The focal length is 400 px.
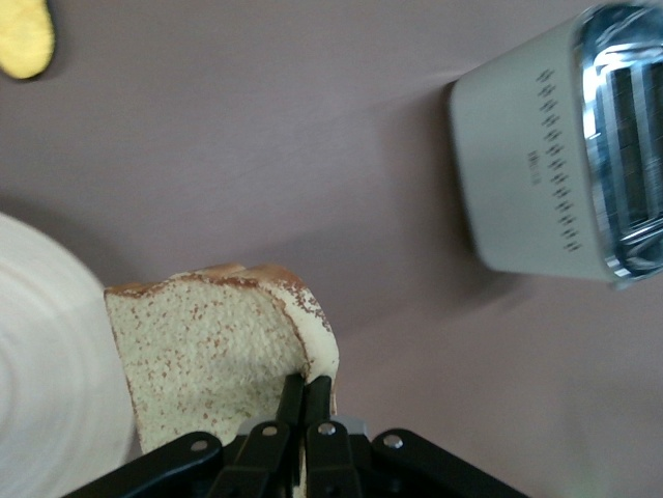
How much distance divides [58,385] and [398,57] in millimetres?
462

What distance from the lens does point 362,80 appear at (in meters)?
0.443

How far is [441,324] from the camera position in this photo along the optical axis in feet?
1.627

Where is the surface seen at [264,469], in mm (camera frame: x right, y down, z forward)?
(-16, 52, 95)

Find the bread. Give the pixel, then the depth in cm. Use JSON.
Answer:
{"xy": [208, 358], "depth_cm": 16.8}

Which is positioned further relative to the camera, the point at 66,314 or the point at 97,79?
the point at 97,79

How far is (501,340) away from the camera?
53.9 centimetres

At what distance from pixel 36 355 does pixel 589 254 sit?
1.539 feet

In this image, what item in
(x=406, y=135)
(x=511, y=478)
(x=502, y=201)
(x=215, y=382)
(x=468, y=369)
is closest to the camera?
(x=215, y=382)

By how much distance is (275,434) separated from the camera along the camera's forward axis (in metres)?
0.115

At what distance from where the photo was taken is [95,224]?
342mm

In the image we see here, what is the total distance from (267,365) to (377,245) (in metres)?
0.311

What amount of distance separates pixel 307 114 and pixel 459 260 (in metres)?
0.257

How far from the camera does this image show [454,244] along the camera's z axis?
500 mm

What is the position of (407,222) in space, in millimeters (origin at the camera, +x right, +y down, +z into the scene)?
(87, -33, 472)

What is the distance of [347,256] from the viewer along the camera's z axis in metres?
0.441

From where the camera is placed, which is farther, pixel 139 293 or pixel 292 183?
pixel 292 183

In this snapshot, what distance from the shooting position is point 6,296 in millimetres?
295
